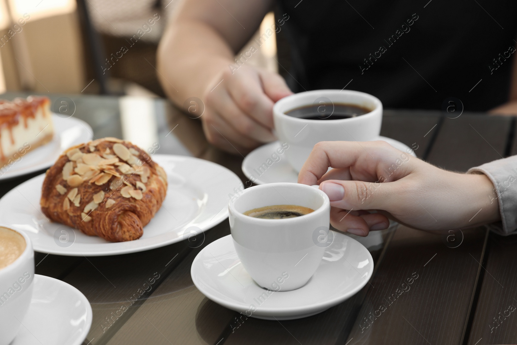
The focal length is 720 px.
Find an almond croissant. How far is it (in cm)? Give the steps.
Pixel: (104, 189)
Endpoints: (42, 189), (166, 189)
Apparent size = 166 - 42 = 124 px
Physical size ≈ 9.8 cm
Distance from the camera = focal length · physical size / apparent size = 720 · 9.8 / 124 = 56.9 cm
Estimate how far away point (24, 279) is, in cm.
42.5
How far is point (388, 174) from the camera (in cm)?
52.8
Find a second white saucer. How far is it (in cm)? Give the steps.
Pixel: (281, 304)
Endpoints: (195, 284), (370, 276)
Apparent size = √((370 - 195)² + (284 - 276)²) = 175 px
Physical size ≈ 11.6 cm
Distance from the camera = focal length · physical size / apparent size = 720 · 11.6 / 175 = 47.7 cm
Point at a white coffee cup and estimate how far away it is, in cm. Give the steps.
Pixel: (325, 127)
Endpoints: (276, 131), (381, 111)
Apparent size = √((381 - 276)² + (131 - 111)²) = 107 px
Physical size ≈ 9.4 cm
Distance from the camera = focal length · physical size / apparent size = 720 · 9.4 / 107 = 63.3 cm
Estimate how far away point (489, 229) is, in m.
0.55
